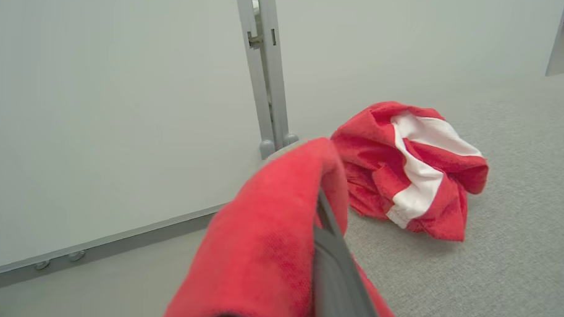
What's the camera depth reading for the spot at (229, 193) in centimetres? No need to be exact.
83 centimeters

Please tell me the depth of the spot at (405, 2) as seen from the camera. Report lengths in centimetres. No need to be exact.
75 centimeters

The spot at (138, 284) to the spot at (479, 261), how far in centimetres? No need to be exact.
73 centimeters

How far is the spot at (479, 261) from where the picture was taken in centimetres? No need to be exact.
26 centimeters

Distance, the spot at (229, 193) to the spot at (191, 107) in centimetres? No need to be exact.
26 centimeters

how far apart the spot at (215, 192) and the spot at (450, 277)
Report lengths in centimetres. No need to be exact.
65 centimeters

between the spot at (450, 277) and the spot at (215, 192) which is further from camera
the spot at (215, 192)

